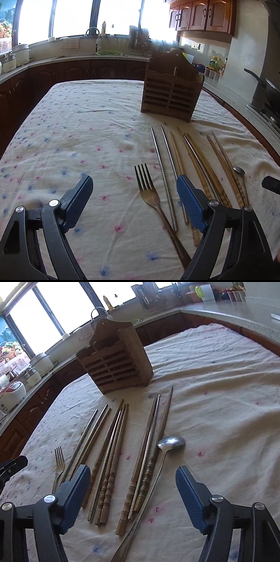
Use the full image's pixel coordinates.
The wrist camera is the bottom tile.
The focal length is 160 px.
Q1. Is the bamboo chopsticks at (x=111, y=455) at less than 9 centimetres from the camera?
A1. No.

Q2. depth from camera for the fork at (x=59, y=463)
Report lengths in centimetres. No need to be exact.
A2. Its depth is about 27 centimetres.

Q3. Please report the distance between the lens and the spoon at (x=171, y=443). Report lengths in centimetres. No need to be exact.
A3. 19 centimetres, roughly.

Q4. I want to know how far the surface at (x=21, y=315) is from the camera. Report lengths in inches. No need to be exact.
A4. That's 59 inches.

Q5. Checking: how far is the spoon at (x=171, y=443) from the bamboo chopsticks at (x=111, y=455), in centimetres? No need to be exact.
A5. Roughly 9 centimetres.

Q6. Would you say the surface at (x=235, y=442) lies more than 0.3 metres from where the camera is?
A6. No.

